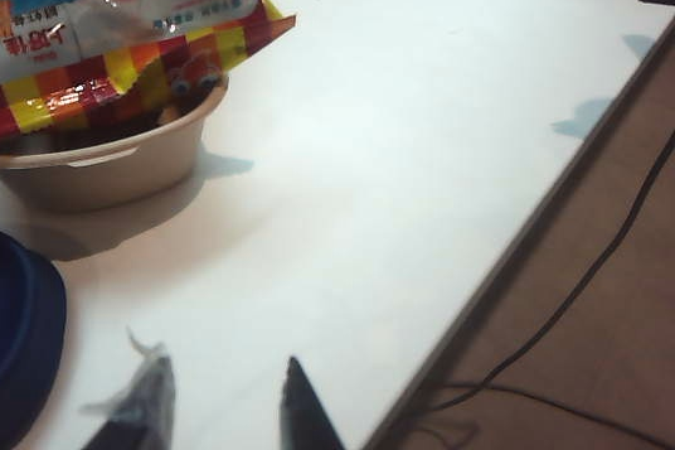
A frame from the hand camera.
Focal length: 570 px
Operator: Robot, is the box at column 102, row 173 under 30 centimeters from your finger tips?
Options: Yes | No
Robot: Yes
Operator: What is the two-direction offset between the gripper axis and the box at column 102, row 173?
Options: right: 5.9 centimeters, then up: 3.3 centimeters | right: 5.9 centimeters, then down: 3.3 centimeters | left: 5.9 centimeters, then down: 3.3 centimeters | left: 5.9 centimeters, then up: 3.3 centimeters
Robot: left: 5.9 centimeters, then down: 3.3 centimeters
